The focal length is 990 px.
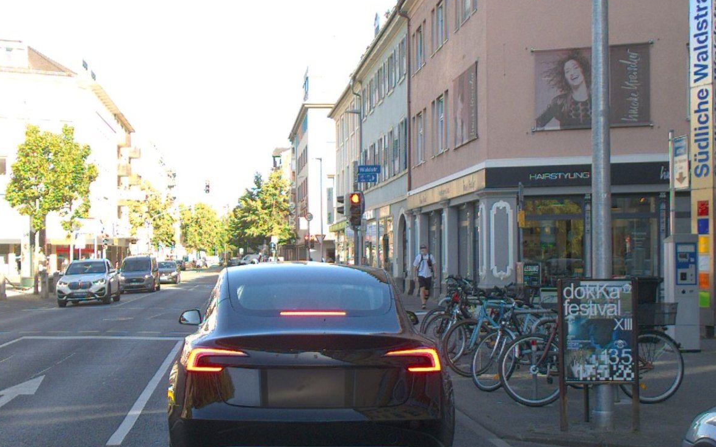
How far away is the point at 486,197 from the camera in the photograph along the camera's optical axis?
27.9 meters

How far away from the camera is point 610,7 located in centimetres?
883

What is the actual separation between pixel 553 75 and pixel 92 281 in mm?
16767

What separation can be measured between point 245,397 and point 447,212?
27.6 m

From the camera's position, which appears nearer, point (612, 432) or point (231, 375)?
point (231, 375)

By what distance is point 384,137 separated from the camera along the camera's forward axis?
46848 mm

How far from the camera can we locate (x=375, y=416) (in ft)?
18.4

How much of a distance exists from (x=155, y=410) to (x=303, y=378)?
4.42m

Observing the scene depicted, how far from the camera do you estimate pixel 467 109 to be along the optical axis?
30197 millimetres

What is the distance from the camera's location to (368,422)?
5.69 meters

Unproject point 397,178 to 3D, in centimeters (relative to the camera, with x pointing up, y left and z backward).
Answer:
(186, -169, -4354)

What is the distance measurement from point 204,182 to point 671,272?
50886mm

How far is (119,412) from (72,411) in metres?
0.46

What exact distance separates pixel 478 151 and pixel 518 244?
298cm

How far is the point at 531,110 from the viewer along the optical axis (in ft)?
90.7

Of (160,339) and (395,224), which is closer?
(160,339)

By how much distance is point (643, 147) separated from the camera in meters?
26.9

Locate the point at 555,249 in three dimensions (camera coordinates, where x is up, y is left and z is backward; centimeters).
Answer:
(-82, -649, -3328)

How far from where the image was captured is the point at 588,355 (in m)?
8.71

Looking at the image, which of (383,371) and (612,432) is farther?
(612,432)

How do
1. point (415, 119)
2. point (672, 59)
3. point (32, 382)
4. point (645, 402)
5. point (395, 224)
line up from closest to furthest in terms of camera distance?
point (645, 402)
point (32, 382)
point (672, 59)
point (415, 119)
point (395, 224)

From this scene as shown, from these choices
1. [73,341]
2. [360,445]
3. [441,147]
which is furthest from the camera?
[441,147]

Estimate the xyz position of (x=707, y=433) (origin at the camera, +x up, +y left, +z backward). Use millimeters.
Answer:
(-1045, -1811, -5270)
